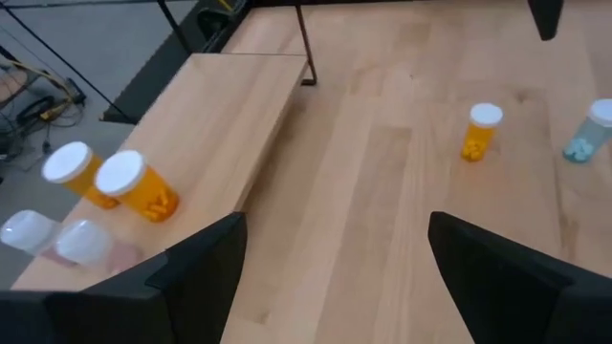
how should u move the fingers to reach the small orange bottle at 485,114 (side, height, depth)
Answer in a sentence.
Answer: It needs 15.1 cm right, 1.2 cm up and 18.7 cm forward.
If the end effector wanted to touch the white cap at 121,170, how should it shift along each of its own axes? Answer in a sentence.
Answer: The TCP reaches the white cap at 121,170 after a tool-frame translation of 17.3 cm left, 3.2 cm down and 15.6 cm forward.
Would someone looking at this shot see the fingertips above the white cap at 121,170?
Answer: No.
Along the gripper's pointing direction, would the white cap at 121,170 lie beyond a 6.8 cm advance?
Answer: Yes.
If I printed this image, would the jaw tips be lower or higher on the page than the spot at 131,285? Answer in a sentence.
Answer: In the image, the jaw tips appear higher than the spot at 131,285.
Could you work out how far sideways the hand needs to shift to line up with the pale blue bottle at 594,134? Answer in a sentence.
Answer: My estimate is 24.2 cm right.
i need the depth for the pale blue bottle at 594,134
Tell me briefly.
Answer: About 27.0 cm from the camera.
